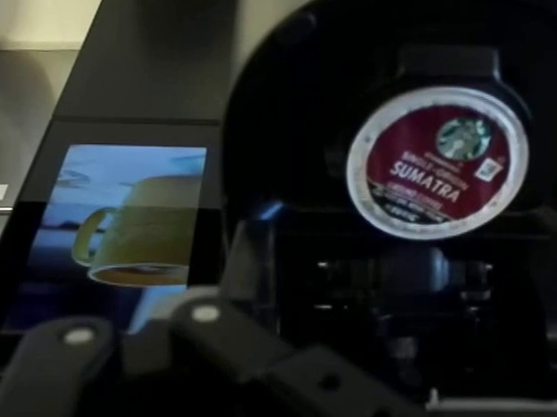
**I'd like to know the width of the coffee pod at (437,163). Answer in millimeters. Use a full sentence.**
The breadth of the coffee pod at (437,163) is about 51 mm.

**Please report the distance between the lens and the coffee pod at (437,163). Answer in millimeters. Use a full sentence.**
Seen from the camera, the coffee pod at (437,163) lies at a depth of 197 mm.

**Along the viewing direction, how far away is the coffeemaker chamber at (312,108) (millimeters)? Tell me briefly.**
The coffeemaker chamber at (312,108) sits 195 mm from the camera.

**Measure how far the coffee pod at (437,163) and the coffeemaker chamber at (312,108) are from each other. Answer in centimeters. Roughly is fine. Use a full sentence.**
Measured in 3D, the distance from the coffee pod at (437,163) to the coffeemaker chamber at (312,108) is 4 cm.

